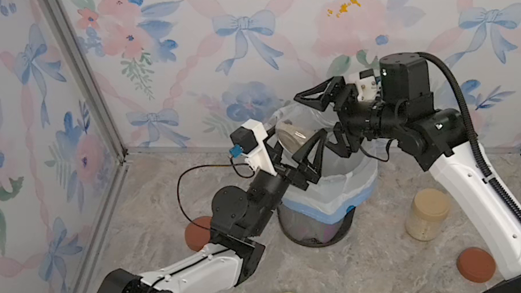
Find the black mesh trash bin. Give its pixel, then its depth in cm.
(305, 230), 98.0 cm
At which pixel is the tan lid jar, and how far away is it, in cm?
(426, 215), 96.0 cm
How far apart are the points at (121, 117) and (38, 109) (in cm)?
28.7
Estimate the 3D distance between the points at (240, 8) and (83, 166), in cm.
55.8
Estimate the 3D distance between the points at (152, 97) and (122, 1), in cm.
25.8
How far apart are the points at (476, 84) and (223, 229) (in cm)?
81.6
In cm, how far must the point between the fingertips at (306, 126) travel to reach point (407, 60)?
20.5
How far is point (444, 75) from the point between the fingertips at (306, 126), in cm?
23.5
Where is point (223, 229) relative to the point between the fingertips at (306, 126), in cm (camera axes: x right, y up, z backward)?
-12.2, -16.8, 11.4
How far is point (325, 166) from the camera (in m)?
0.710
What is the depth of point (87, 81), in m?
1.050
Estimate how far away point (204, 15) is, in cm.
96.2
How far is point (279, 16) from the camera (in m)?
0.967
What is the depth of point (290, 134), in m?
0.702
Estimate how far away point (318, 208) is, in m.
0.842
